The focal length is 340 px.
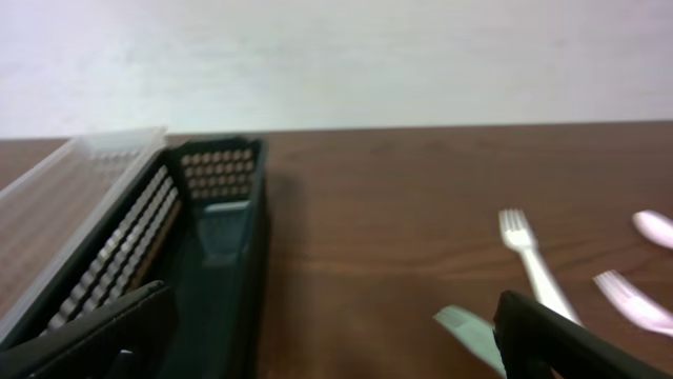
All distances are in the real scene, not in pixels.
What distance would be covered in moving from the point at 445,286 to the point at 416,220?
0.318 ft

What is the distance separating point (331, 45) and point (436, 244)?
14.11 inches

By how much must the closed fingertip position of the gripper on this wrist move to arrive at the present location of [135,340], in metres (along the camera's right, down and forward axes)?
(-0.046, 0.001, -0.016)

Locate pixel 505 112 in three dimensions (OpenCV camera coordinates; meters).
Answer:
(0.289, -0.128, 0.571)

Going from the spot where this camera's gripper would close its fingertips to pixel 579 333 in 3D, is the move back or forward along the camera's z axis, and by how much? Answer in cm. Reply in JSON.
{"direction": "back", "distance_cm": 2.7}

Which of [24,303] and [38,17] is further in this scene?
[38,17]

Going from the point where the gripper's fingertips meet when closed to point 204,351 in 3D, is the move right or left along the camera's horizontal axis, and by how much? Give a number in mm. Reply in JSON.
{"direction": "left", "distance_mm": 101}

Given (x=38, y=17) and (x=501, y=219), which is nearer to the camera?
(x=501, y=219)

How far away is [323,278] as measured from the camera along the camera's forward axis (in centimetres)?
32.5

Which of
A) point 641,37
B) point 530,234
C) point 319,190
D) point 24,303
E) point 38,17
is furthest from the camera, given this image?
point 38,17

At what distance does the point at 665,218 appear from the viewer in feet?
1.150

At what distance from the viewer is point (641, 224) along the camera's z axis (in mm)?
342

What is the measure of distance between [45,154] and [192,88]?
33.2 centimetres

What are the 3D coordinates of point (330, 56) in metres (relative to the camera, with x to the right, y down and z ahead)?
(-0.004, -0.212, 0.549)

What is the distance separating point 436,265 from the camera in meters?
0.325

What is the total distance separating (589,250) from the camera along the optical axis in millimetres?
323

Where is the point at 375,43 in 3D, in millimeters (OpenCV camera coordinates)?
(66, -226, 532)

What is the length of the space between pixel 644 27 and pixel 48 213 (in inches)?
31.83

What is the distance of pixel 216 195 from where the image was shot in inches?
16.50

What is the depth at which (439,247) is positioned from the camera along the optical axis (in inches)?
13.55

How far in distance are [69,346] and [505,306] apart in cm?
9.9

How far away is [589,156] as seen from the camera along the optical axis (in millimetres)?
469

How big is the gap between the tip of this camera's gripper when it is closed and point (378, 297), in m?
0.218

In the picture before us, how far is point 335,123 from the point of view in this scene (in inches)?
24.11

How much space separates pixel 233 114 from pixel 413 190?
36.5cm

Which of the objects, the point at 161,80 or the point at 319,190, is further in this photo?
the point at 161,80

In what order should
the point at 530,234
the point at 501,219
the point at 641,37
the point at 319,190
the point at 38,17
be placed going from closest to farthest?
the point at 530,234 < the point at 501,219 < the point at 319,190 < the point at 641,37 < the point at 38,17
